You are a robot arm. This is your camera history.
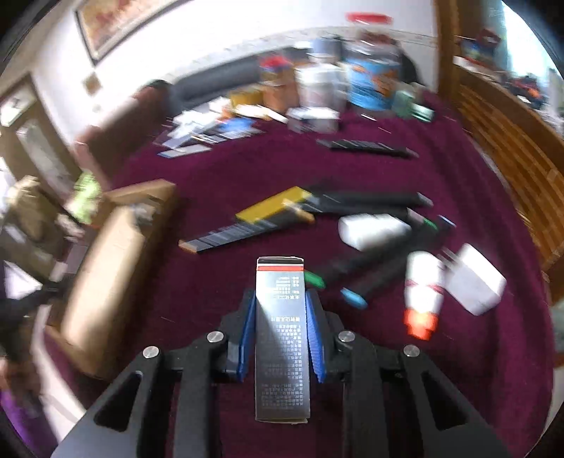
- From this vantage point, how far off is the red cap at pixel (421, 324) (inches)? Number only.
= 5.3
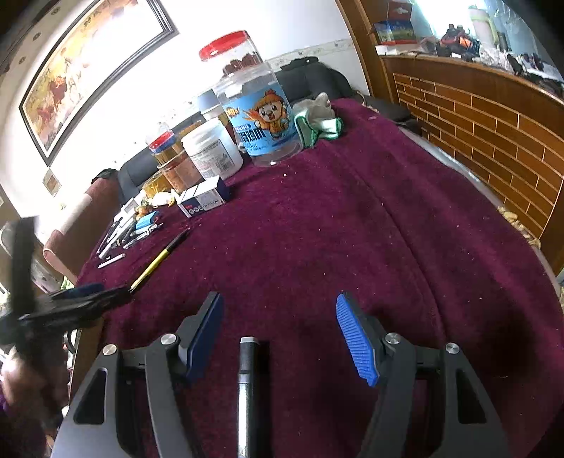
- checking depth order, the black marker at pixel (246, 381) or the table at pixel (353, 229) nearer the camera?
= black marker
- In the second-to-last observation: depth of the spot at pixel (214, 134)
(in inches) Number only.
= 17.3
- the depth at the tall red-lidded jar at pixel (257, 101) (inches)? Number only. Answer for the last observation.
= 10.4
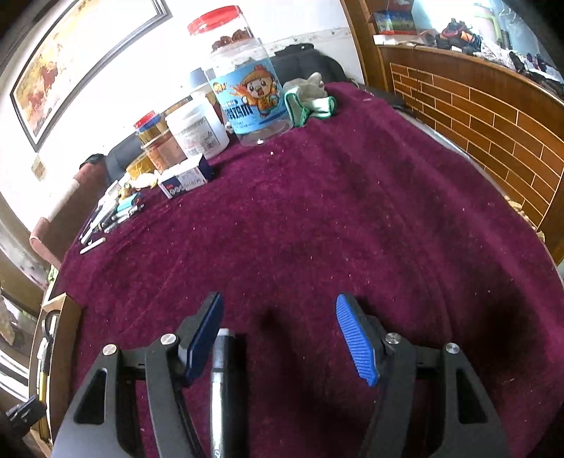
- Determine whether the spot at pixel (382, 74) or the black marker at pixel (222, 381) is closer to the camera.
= black marker at pixel (222, 381)
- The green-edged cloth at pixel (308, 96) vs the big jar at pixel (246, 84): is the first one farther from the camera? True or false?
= True
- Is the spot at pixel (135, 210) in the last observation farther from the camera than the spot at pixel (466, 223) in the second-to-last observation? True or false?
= True
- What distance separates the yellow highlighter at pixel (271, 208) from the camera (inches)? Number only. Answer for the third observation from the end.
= 10.0
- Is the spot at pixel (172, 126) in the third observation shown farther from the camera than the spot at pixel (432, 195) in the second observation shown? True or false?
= True
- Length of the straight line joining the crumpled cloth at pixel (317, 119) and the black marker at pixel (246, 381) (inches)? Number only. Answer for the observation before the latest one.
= 14.3
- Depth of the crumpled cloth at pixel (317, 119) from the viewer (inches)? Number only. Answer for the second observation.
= 12.6
